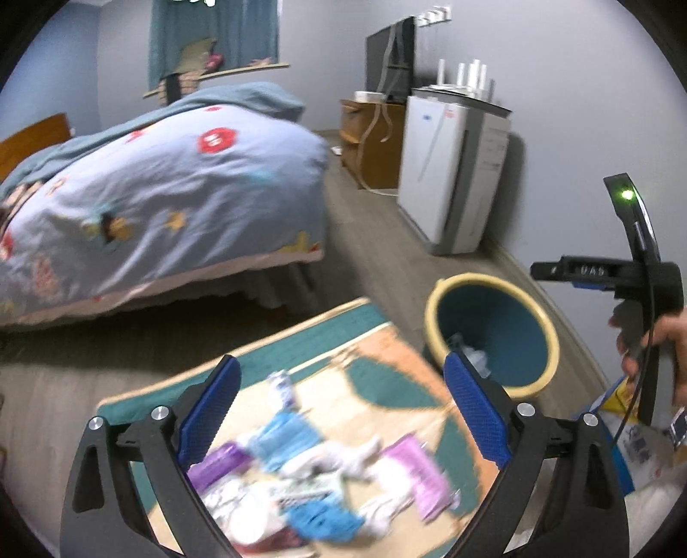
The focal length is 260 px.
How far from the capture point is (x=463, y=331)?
54.8cm

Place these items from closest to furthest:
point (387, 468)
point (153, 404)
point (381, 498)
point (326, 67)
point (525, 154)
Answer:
point (381, 498) < point (387, 468) < point (153, 404) < point (525, 154) < point (326, 67)

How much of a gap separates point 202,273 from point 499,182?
1.031 metres

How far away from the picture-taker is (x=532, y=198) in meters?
0.707

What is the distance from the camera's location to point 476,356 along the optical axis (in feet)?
1.684

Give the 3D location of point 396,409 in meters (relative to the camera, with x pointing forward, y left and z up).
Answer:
(0.313, -0.069, -0.164)

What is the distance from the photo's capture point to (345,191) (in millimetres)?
1394

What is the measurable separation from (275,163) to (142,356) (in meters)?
0.646

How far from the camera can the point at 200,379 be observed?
0.321m

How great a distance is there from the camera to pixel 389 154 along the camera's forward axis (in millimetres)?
1274

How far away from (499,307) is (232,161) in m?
0.576

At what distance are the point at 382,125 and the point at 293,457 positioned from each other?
137.4 centimetres

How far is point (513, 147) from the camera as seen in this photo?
2.372 feet

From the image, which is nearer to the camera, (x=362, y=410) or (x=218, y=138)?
(x=362, y=410)

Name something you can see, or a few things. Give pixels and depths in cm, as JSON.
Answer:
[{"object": "white appliance", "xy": [451, 171], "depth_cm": 74.8}, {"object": "blue quilt", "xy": [171, 184], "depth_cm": 38.5}]

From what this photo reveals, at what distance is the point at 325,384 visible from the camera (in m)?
0.341

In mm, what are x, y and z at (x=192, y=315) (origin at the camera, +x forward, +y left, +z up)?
(707, 460, -96)

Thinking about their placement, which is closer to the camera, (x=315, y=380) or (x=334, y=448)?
(x=334, y=448)
